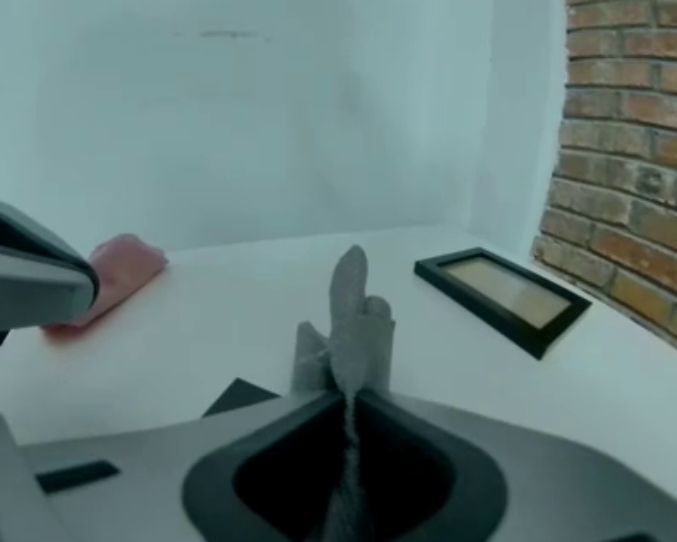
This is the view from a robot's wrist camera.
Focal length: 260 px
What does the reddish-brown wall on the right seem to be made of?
It seems to be made of bricks.

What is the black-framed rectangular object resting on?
It is lying on the white surface.

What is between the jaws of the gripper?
A grey, cactus-shaped object

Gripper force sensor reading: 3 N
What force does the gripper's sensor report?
The gripper's force sensor reports 3 N.

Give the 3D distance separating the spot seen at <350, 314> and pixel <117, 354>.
17.5 cm

